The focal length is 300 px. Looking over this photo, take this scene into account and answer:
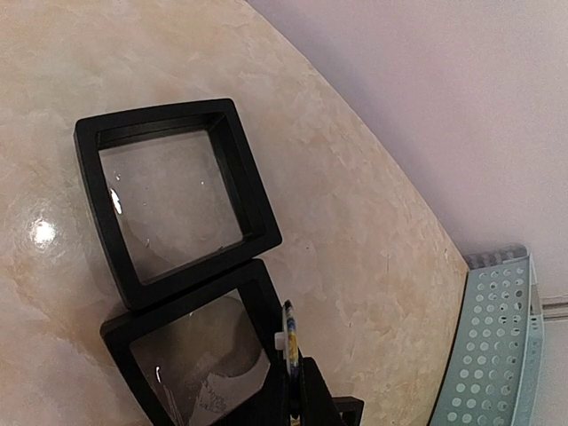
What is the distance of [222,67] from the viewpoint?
0.499 feet

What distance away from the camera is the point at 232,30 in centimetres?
16.2

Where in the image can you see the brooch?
(287,342)

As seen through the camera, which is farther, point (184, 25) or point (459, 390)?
point (459, 390)

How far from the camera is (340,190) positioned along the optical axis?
0.192 m

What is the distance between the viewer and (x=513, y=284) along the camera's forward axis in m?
0.256

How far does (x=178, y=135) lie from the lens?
12.8 cm

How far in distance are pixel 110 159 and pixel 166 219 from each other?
0.035 meters

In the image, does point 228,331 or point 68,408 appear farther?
point 228,331

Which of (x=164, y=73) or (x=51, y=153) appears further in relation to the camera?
(x=164, y=73)

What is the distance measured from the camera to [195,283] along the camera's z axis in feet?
0.335

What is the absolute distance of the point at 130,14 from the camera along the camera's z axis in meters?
0.120

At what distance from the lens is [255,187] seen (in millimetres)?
128

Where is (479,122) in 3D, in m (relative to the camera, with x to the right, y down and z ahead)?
(0.151, -0.072, 0.196)

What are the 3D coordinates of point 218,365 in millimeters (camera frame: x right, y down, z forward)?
(-30, 66, 119)

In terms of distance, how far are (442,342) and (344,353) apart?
152 mm

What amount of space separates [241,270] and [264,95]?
10.5cm

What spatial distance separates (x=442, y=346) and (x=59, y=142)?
1.088 ft
